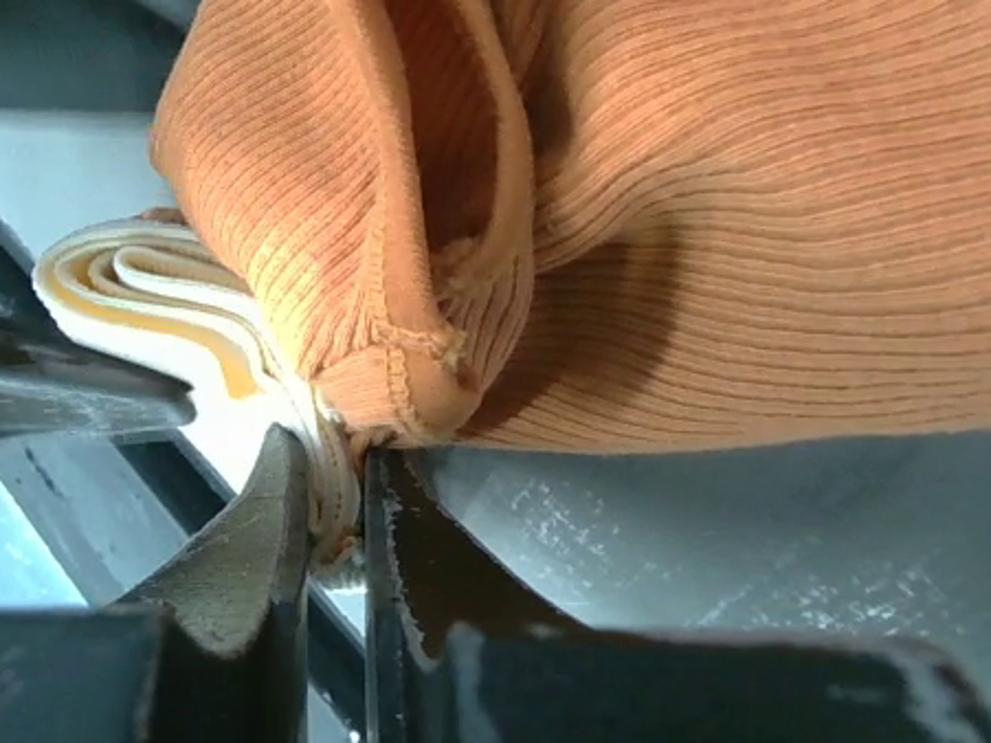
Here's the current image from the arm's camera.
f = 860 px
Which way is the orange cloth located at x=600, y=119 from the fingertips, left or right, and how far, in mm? 26 millimetres to the right
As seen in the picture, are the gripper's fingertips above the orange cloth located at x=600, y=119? no
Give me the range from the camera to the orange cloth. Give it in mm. 83 millimetres
